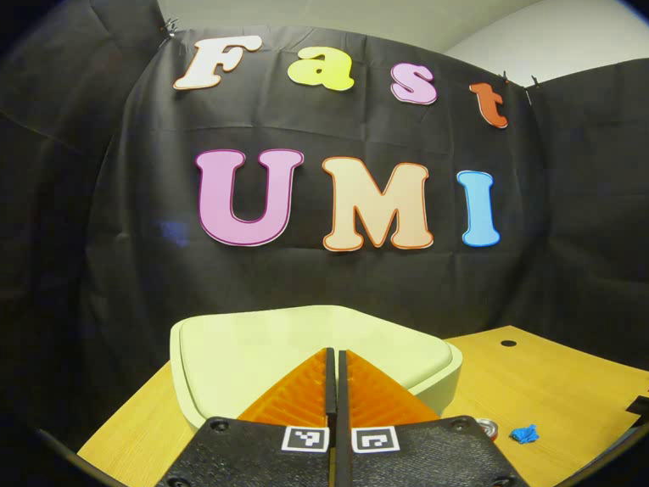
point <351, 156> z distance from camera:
73.5 centimetres
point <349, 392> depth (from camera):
10.3 centimetres
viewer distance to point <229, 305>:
68.1 centimetres
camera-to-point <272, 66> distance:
69.1 centimetres
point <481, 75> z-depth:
83.8 centimetres
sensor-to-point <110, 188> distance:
60.6 centimetres
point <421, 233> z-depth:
76.1 centimetres
